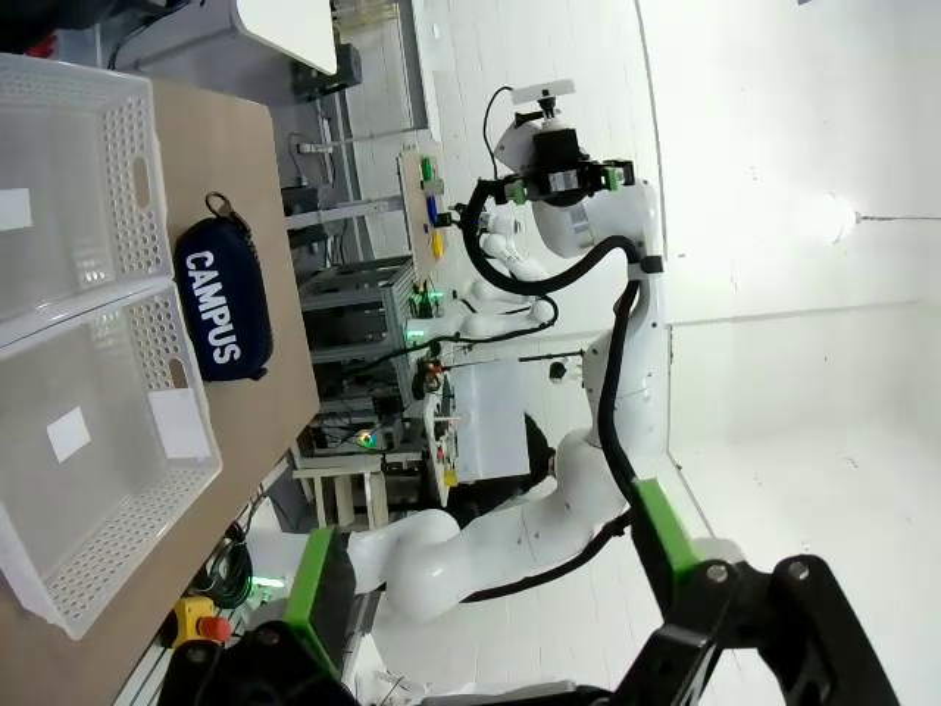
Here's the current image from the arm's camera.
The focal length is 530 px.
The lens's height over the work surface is 404 mm.
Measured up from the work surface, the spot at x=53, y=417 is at 0 mm.
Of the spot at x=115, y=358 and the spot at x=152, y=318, the spot at x=152, y=318 is higher.
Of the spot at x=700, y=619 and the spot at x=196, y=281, the spot at x=700, y=619 is higher.
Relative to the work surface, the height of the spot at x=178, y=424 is 34 mm.
